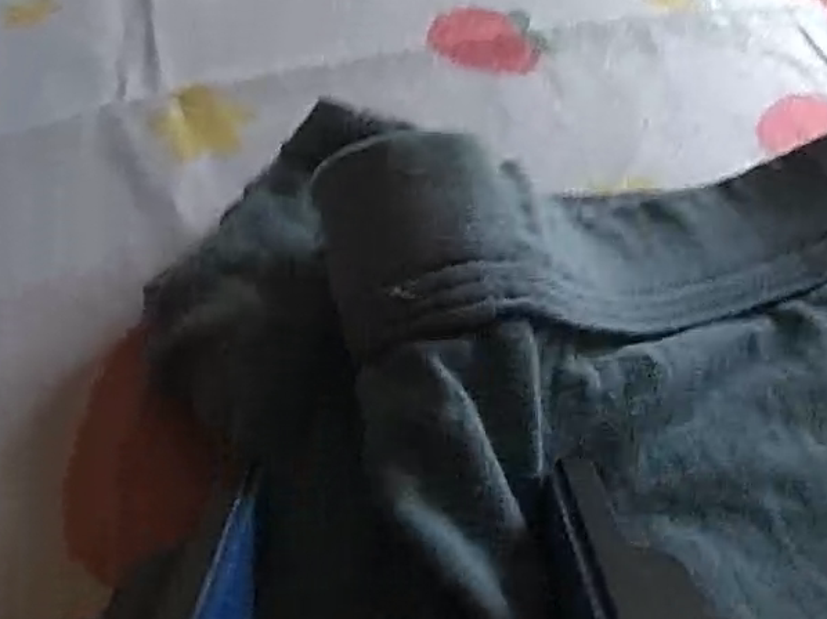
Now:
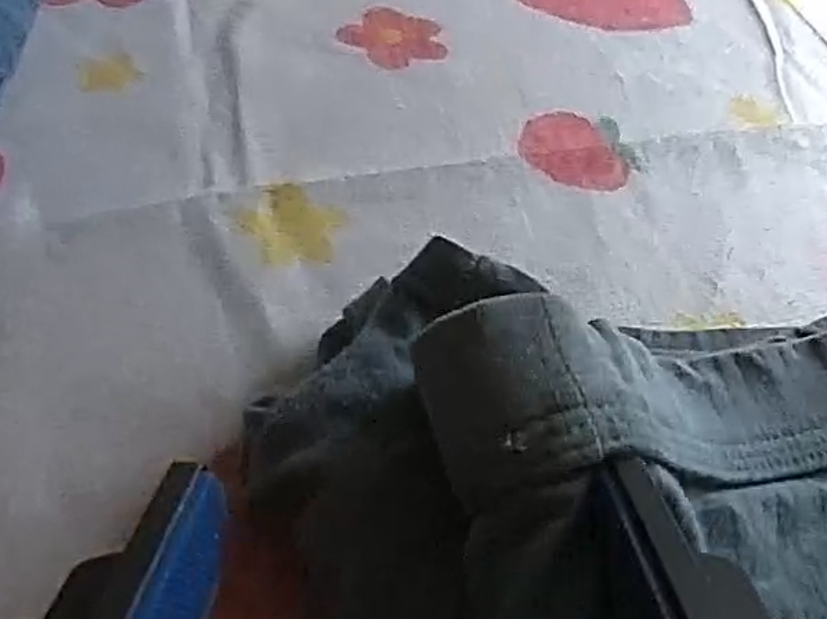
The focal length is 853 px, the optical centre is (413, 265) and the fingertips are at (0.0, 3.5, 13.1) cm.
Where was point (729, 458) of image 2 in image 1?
[643, 309]
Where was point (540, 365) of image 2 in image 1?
[436, 211]
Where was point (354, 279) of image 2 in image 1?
[258, 162]
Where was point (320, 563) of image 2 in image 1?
[216, 419]
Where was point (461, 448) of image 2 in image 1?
[351, 294]
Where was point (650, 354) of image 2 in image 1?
[557, 206]
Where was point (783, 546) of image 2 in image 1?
[706, 388]
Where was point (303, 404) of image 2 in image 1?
[192, 265]
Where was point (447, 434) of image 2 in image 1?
[325, 272]
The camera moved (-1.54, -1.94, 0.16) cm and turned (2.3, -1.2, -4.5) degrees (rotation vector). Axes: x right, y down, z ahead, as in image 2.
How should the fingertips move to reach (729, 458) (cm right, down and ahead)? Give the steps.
In image 1: (643, 309)
Lens distortion: too large to triangulate
Depth ≈ 14.2 cm
Right of the camera ≈ 5.6 cm
Down from the camera ≈ 3.4 cm
From the fingertips = (right, down, depth) - fingertips = (5.6, 3.4, 14.2) - (0.0, 3.5, 13.1) = (5.6, -0.1, 1.1) cm
Between the fingers? no
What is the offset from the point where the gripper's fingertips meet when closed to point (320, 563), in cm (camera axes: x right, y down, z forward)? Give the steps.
In image 1: (216, 419)
Lens distortion: small
With the camera's turn undone = (216, 419) rotated by (-2.3, 1.2, 4.5) degrees = (220, 438)
Shift in y = 438 - 563 = -125 px
Pixels from centre = 438 - 265 = 173 px
Depth = (focal length × move down - pixels from centre × move ahead) / shift = (853 × (-1.94) - 173 × 0.16) / (-125) = (-1654.82 - 27.68) / (-125) = -1682.5 / (-125) = 13.5 cm
Right of the camera ≈ -1.5 cm
Down from the camera ≈ 4.9 cm
From the fingertips = (right, down, depth) - fingertips = (-1.5, 4.9, 13.5) - (0.0, 3.5, 13.1) = (-1.5, 1.4, 0.4) cm
Between the fingers? maybe
